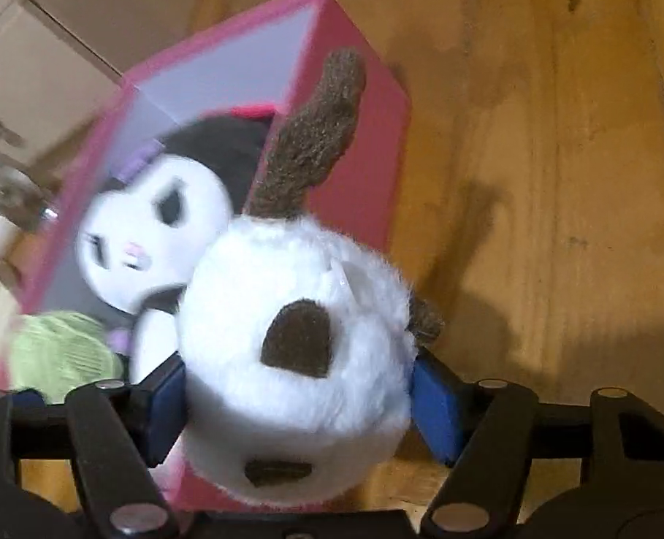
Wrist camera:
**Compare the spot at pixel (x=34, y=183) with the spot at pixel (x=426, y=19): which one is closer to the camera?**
The spot at pixel (x=426, y=19)

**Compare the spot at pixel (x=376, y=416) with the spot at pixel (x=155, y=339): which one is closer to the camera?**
The spot at pixel (x=376, y=416)

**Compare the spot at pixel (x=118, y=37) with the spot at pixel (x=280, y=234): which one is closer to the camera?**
The spot at pixel (x=280, y=234)

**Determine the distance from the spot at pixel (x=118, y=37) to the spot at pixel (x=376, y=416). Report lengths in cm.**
55.5 cm

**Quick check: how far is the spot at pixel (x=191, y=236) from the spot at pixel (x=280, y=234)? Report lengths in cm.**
14.8 cm

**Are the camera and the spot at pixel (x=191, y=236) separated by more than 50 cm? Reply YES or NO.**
NO

